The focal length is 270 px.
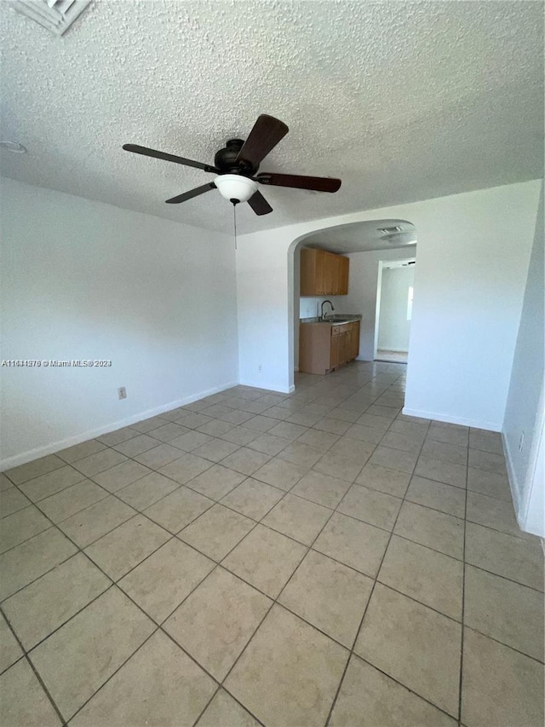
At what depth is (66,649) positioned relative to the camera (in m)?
1.09

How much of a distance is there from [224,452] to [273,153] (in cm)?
236

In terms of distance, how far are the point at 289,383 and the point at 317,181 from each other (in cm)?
283

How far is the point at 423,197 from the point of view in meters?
2.66

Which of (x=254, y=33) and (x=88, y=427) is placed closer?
(x=254, y=33)

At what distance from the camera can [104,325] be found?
9.11 feet

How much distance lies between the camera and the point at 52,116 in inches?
57.2

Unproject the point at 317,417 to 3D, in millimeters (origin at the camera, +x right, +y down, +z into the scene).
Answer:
(527, 632, 3223)

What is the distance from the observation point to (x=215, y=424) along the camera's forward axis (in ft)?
10.2

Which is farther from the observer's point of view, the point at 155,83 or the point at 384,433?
the point at 384,433

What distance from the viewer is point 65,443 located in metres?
2.60

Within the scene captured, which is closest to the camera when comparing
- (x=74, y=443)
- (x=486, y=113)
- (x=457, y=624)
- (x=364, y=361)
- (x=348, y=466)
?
(x=457, y=624)

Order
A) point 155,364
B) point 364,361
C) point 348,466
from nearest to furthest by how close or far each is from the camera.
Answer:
point 348,466 → point 155,364 → point 364,361

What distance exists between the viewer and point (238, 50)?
109cm

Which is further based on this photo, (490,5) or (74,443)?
(74,443)

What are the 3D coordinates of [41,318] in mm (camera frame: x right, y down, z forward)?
(-2005, -391, 2373)

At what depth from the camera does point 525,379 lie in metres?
2.02

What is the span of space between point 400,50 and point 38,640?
111 inches

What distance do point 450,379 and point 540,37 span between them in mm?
2524

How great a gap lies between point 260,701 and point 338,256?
229 inches

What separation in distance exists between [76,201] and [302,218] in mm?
2297

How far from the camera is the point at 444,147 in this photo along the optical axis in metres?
1.77

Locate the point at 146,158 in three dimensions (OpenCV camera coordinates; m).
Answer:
(-0.85, -1.38, 1.84)
